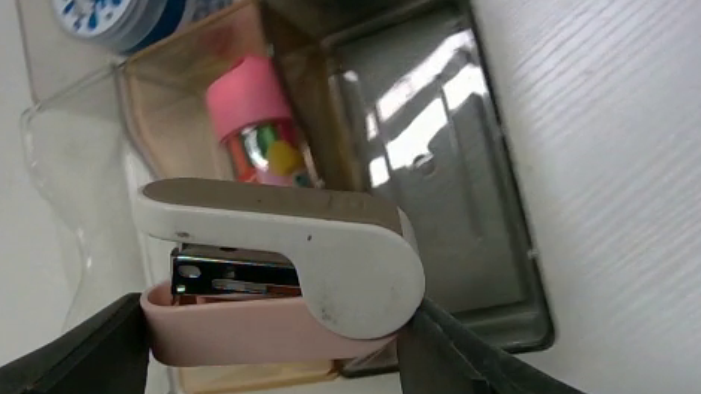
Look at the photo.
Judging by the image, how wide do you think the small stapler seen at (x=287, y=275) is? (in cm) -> 5.6
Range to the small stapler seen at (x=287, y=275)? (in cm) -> 13.3
